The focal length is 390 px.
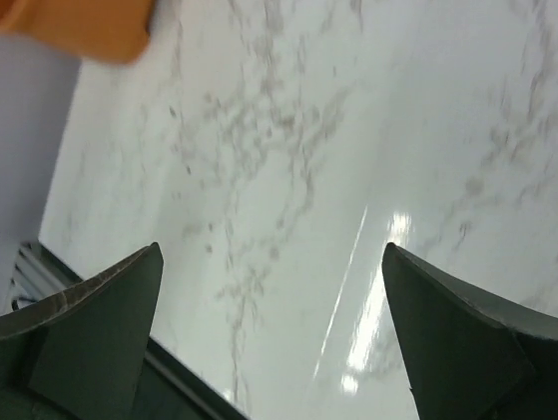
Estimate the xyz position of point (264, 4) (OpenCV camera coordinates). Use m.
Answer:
(-0.017, -0.235, 0.438)

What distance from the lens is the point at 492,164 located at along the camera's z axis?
0.953 feet

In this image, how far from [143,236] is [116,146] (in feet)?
0.513

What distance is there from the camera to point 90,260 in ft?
1.962

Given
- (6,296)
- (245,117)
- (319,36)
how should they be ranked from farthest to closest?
1. (6,296)
2. (245,117)
3. (319,36)

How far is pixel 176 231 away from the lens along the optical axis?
48.8 cm

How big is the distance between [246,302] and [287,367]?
0.078 metres

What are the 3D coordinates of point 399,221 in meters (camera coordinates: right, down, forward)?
(0.101, 0.010, 0.327)

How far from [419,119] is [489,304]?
0.866 feet

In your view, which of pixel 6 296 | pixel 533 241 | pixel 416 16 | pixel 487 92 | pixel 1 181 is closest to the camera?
pixel 533 241

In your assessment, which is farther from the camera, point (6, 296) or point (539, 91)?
point (6, 296)

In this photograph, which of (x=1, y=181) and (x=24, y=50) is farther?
(x=1, y=181)

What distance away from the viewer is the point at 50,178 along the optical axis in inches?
29.40

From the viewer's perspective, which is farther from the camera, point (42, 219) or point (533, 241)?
point (42, 219)

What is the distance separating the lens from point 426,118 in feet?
1.054

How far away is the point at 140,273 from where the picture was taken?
125 millimetres

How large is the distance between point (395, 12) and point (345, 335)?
0.292 metres

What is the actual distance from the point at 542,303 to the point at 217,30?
0.441 metres

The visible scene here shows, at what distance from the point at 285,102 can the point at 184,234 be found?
202 millimetres

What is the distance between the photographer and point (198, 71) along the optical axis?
1.614 ft

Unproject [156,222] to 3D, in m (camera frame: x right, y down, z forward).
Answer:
(-0.162, 0.016, 0.514)

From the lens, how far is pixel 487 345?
0.253 ft

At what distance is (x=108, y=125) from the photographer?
0.605m
